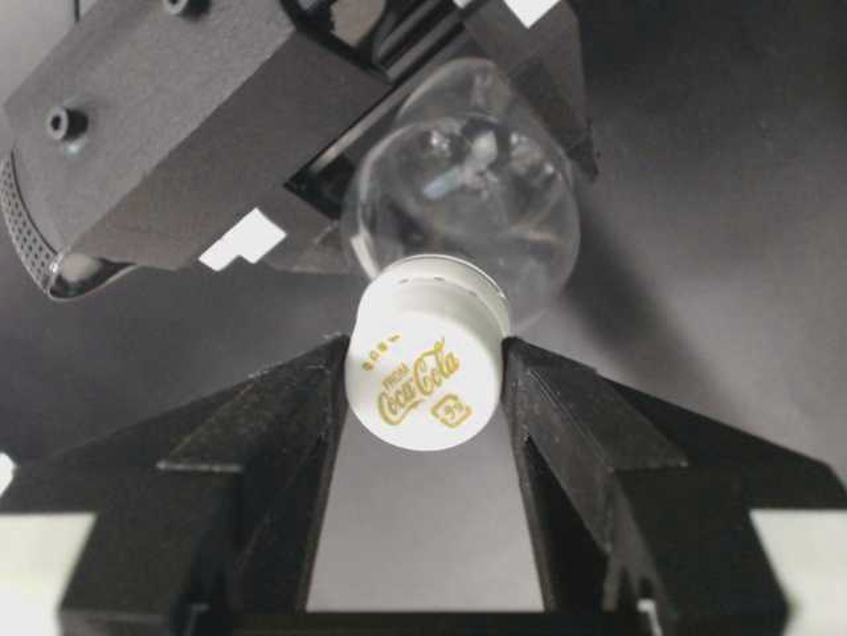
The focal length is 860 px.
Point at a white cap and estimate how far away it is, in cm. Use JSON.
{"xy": [425, 357], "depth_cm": 16.1}
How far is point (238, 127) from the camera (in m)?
0.144
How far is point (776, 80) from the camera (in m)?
0.316
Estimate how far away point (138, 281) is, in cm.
39.1
